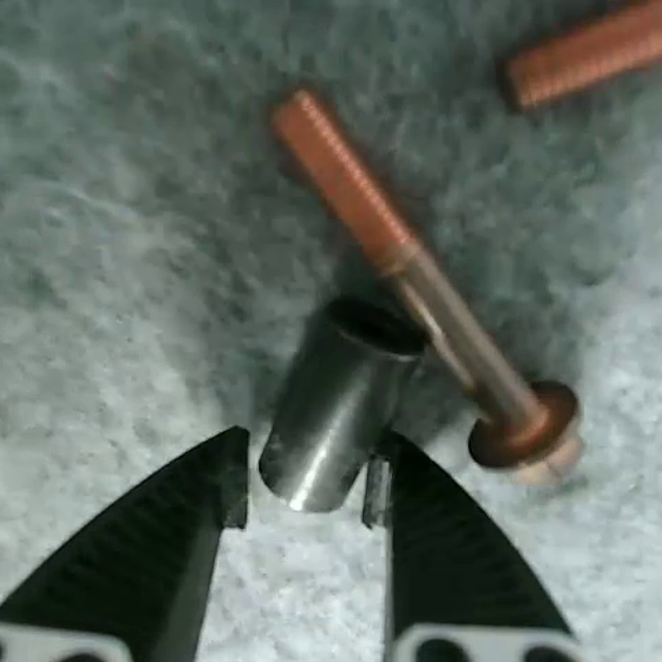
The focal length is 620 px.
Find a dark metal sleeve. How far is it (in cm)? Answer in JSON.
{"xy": [335, 398], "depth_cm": 10.5}
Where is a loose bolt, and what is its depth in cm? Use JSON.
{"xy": [439, 323], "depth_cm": 10.2}
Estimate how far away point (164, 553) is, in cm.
9.2
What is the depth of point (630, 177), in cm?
10.0
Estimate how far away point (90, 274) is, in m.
0.111
